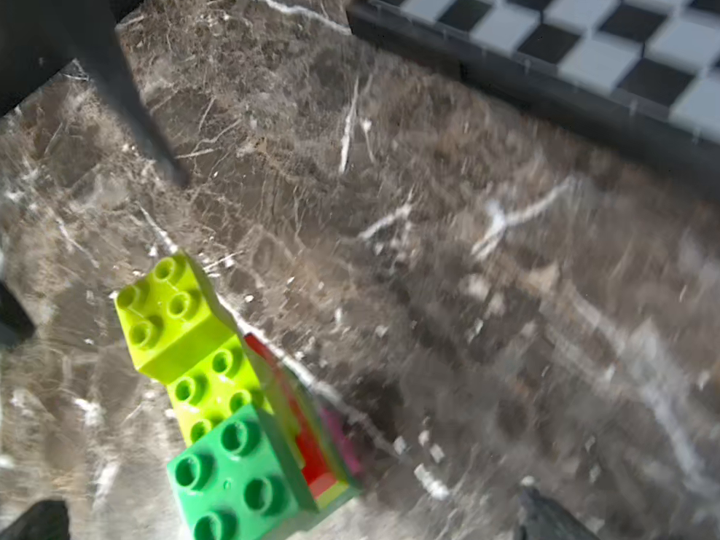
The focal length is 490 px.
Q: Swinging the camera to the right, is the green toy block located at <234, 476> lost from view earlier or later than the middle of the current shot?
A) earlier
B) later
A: A
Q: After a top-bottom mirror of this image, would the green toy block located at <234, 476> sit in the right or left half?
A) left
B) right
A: A
